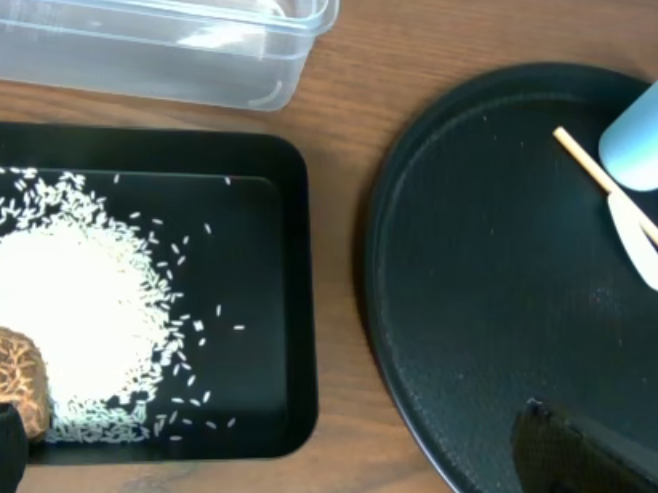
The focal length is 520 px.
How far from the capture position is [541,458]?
9.1 cm

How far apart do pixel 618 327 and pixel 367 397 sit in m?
0.184

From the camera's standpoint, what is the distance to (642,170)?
0.392 meters

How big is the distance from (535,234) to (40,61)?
352mm

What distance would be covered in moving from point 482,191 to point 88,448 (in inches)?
12.02

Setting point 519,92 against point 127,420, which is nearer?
point 127,420

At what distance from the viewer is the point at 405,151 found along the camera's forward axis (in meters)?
0.373

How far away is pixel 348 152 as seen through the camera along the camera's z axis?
1.229 feet

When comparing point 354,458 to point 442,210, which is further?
point 442,210

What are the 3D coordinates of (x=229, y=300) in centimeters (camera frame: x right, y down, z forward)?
(-6.2, 3.3, 31.7)

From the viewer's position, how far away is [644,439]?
35.1 centimetres

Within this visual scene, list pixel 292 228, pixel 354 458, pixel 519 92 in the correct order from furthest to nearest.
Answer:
pixel 519 92 > pixel 292 228 > pixel 354 458

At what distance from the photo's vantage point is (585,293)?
378 mm

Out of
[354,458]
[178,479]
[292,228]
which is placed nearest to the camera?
[178,479]

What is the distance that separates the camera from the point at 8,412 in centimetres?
8.5

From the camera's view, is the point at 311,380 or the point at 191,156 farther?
the point at 191,156

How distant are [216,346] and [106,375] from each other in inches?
2.55

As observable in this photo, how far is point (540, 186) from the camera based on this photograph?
0.399 meters

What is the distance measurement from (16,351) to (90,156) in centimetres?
12.7

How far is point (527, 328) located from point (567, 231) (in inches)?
3.28

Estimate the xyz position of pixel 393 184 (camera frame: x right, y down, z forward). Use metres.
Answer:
(0.043, -0.043, 0.366)

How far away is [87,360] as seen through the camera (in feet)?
0.931

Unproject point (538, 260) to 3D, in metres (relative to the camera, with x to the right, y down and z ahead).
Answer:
(0.144, 0.009, 0.378)
